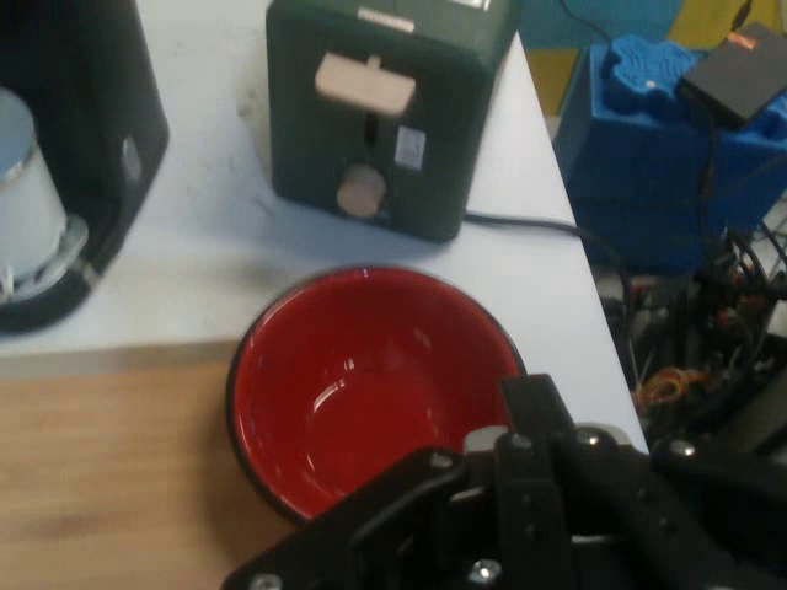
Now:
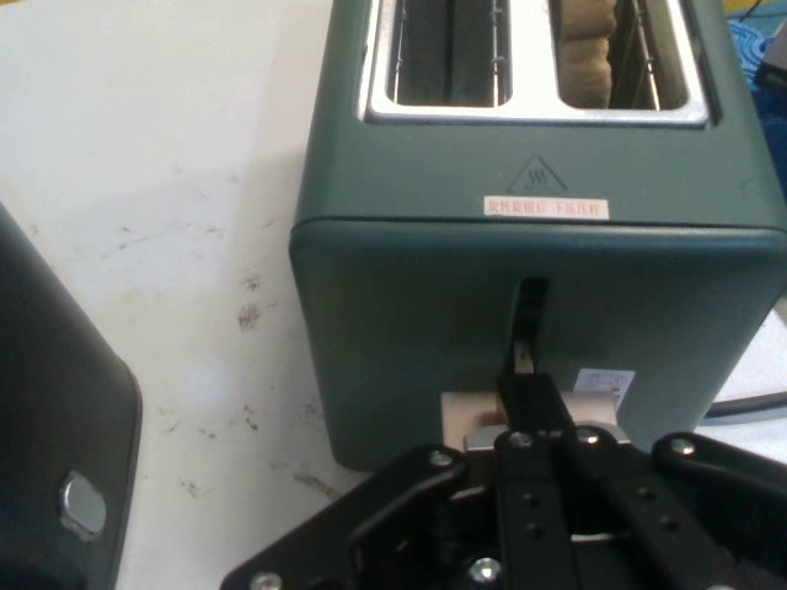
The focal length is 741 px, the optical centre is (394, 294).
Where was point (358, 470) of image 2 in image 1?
[287, 197]
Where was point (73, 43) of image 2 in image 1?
out of view
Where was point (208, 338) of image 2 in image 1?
[216, 118]
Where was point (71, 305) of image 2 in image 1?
[145, 54]
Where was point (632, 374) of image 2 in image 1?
[424, 136]
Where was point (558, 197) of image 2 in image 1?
[393, 14]
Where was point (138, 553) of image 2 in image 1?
[151, 213]
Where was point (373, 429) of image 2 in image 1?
[297, 160]
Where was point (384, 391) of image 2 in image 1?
[304, 127]
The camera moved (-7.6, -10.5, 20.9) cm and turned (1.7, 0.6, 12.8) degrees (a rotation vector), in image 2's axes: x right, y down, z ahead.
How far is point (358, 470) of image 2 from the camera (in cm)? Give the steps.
Same point in image 1: (287, 197)
Lens distortion: small
Without the rotation = (287, 197) rotated by (-1.7, -0.6, -12.8) degrees = (263, 246)
Parallax in y = 246 − 470 = -224 px
Pixels from centre = 246 − 294 = -48 px
Depth = (focal length × move down − pixels from centre × move ahead) ÷ parallax = (741 × (-10.5) − (-48) × 20.9) ÷ (-224) = (-7780.5 − (-1003.2)) ÷ (-224) = -6777.3 ÷ (-224) = 30.3 cm
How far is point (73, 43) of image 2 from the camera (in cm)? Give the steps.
Same point in image 1: out of view, so can't triangulate
Depth ≈ 50.9 cm
